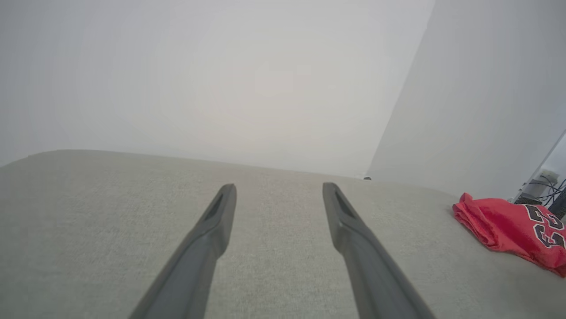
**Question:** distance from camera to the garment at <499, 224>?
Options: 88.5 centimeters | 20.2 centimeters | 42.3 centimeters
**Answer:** 42.3 centimeters

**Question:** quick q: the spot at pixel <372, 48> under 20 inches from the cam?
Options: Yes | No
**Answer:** No

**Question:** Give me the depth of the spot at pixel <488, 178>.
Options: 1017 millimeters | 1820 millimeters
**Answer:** 1017 millimeters

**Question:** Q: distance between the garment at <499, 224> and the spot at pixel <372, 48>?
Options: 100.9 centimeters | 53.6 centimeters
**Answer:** 53.6 centimeters

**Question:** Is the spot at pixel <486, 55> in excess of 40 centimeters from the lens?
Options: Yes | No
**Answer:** Yes

